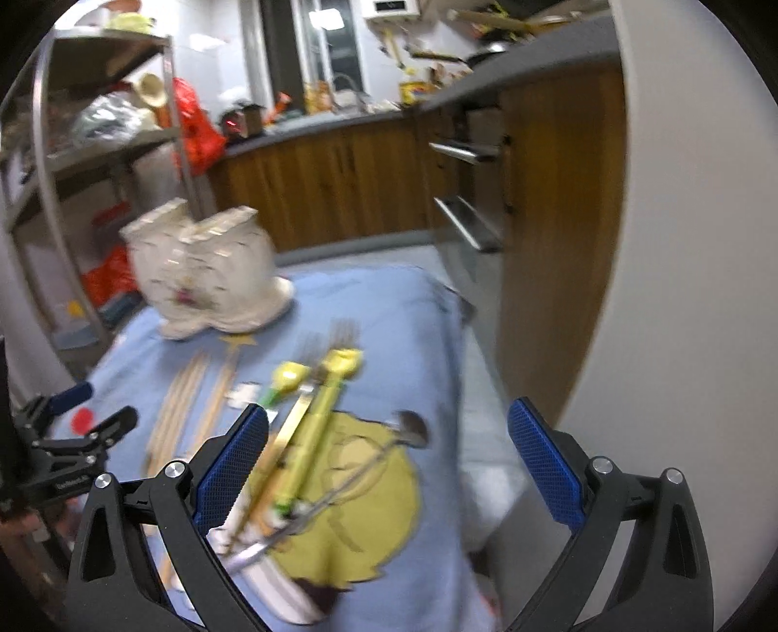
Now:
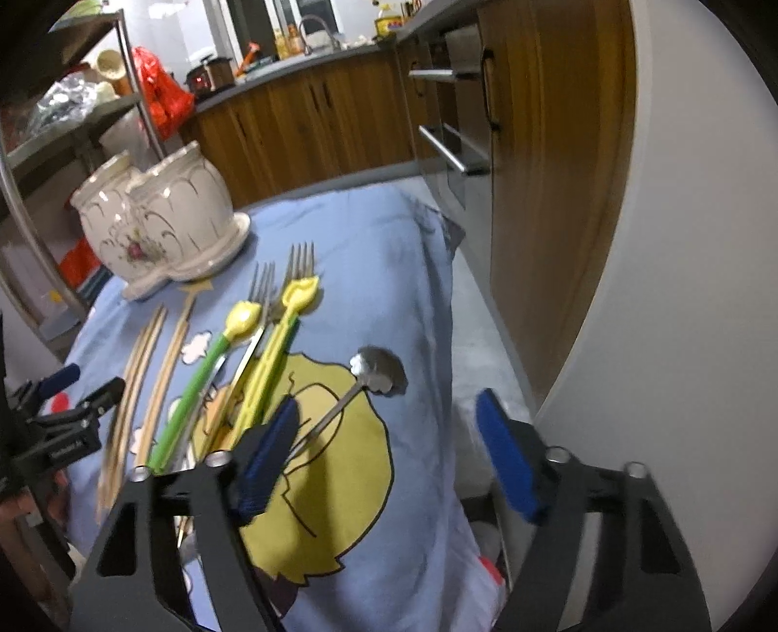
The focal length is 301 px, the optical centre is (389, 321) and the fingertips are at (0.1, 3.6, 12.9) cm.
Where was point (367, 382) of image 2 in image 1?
[402, 438]
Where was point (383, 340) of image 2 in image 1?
[415, 405]
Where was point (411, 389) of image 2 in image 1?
[436, 445]
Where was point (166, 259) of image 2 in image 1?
[213, 309]
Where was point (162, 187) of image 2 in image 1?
[223, 248]
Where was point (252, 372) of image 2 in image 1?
[303, 423]
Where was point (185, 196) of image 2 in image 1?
[242, 258]
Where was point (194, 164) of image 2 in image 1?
[253, 231]
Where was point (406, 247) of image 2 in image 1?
[430, 328]
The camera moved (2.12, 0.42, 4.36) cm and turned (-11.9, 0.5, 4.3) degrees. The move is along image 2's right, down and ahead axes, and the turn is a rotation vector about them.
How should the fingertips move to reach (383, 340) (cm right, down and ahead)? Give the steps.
Same point in image 1: (415, 405)
Lens distortion: small
Without the rotation = (415, 405) rotated by (11.9, -0.5, -4.3) degrees = (415, 338)
Shift in x = 415 - 383 = 32 px
Pixels from centre = 415 - 389 = 26 px
Depth = (focal length × move right - pixels from centre × move ahead) / shift = (301 × 2.12 - 26 × 4.36) / 32 = (638.12 - 113.36) / 32 = 524.76 / 32 = 16.4 cm
Right of the camera = (x - centre x) × depth / focal length = (383 - 389) × 16.4 / 301 = -0.3 cm
Down from the camera = (y - centre y) × depth / focal length = (340 - 321) × 16.4 / 301 = 1.0 cm
From the fingertips = (right, down, depth) - fingertips = (-0.3, 1.0, 16.4) - (0.1, 3.6, 12.9) = (-0.4, -2.6, 3.5) cm
Is that point where the fingertips would close? no
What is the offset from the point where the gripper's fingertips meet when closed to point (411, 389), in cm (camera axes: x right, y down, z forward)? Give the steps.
Same point in image 1: (436, 445)
Lens distortion: too large to triangulate
Depth by eye ≈ 14.0 cm
Right of the camera = (x - centre x) × depth / focal length = (411 - 389) × 14.0 / 301 = 1.0 cm
Down from the camera = (y - centre y) × depth / focal length = (389 - 321) × 14.0 / 301 = 3.2 cm
From the fingertips = (right, down, depth) - fingertips = (1.0, 3.2, 14.0) - (0.1, 3.6, 12.9) = (0.9, -0.4, 1.1) cm
Is that point where the fingertips would close? maybe
